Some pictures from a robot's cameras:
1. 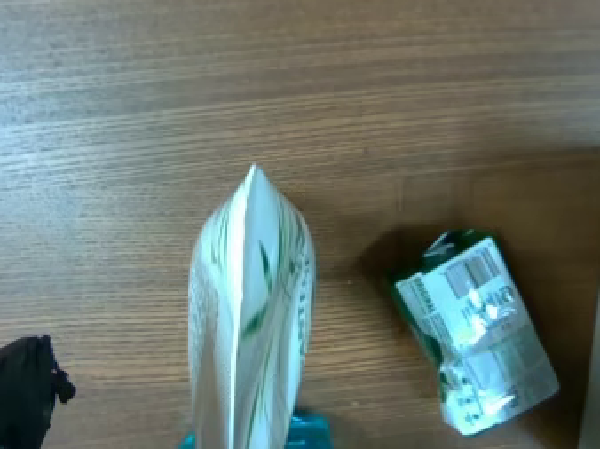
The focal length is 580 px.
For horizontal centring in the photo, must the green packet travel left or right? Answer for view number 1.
left
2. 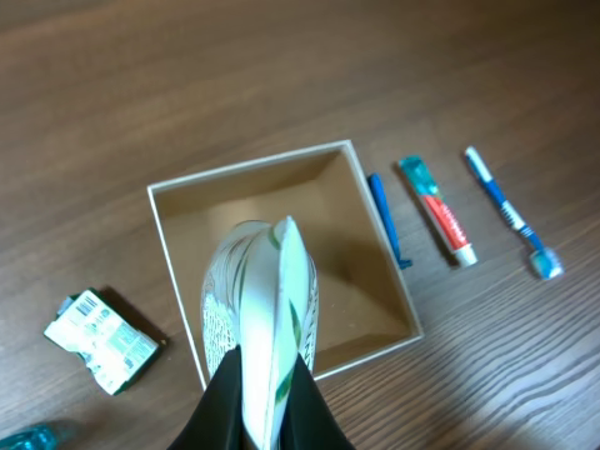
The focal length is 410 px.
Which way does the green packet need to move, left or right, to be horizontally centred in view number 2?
right
